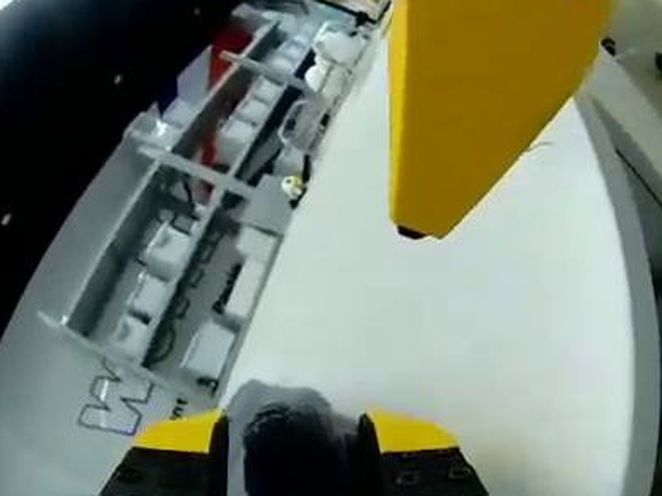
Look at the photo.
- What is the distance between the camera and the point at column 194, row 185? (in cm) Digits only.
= 323.9
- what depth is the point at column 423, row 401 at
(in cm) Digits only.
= 13.8
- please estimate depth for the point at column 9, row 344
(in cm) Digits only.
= 202.8
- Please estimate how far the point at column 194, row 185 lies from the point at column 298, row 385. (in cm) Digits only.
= 325.8
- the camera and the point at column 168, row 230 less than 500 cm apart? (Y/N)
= Y
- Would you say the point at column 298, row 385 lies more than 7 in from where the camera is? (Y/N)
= Y
